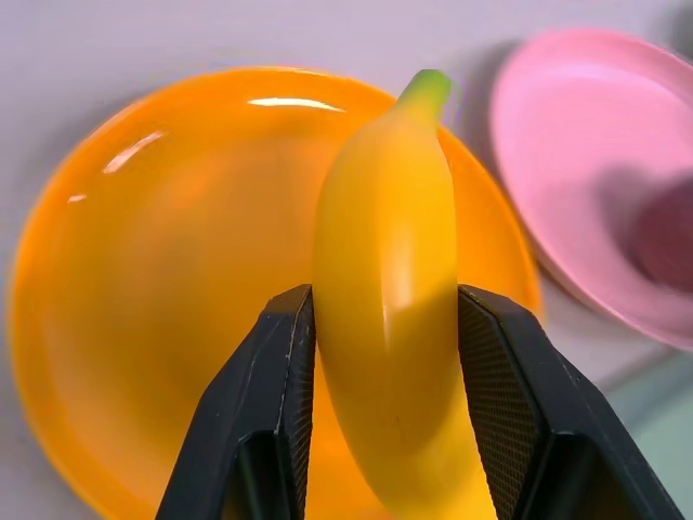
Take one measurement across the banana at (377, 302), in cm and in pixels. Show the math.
Real span: about 3.2 cm
Edge pixels: (315, 309), (456, 294)
Span in pixels = sqrt((456 - 315)^2 + (309 - 294)^2) = 142 px
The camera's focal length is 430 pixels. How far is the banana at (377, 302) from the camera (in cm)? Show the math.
Distance = focal length * real span / span in pixels = 430 * 3.2 / 142 = 9.7 cm
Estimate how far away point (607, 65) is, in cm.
27.4
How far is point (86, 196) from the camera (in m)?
0.162
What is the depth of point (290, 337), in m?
0.075
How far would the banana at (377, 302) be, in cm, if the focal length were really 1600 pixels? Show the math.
Distance = focal length * real span / span in pixels = 1600 * 3.2 / 142 = 36.1 cm
